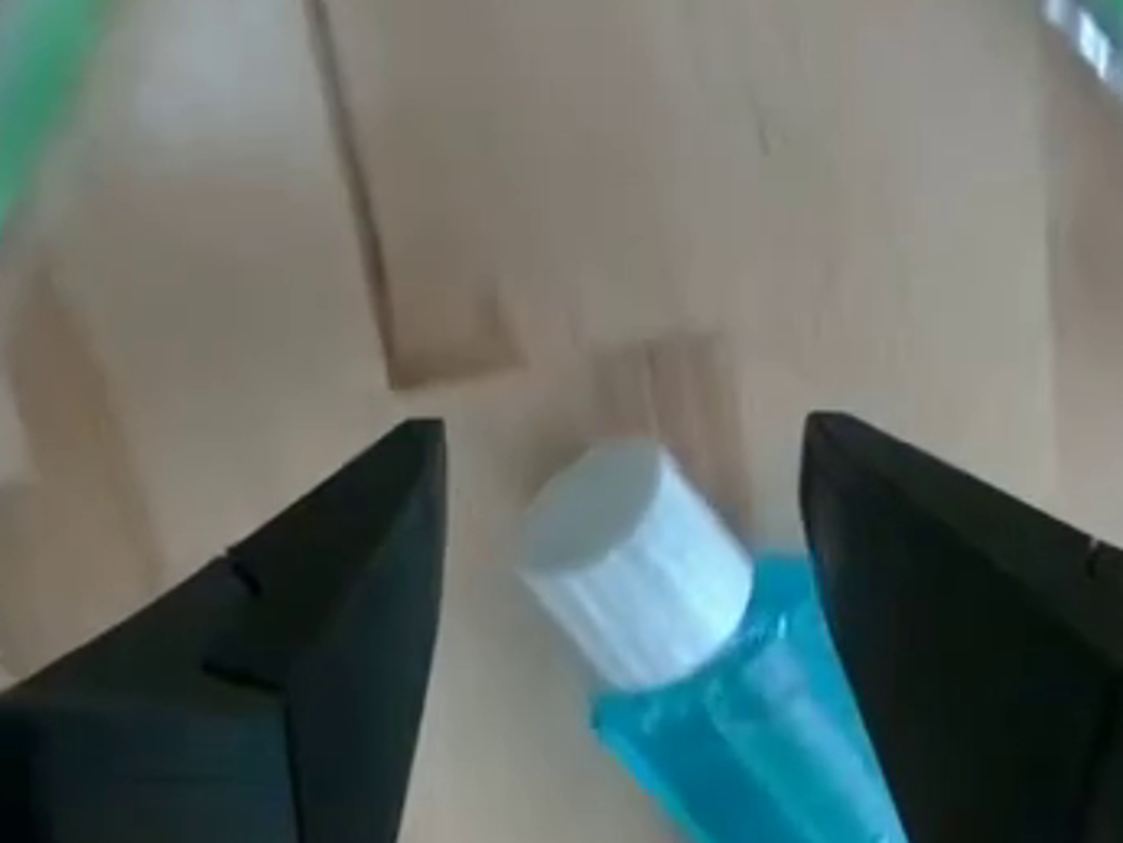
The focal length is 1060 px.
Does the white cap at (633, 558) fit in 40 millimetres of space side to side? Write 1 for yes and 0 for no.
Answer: 1
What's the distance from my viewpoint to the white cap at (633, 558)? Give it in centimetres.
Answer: 12.7
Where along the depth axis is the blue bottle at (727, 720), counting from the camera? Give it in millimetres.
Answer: 136
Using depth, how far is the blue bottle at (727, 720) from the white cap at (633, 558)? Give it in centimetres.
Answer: 2.8
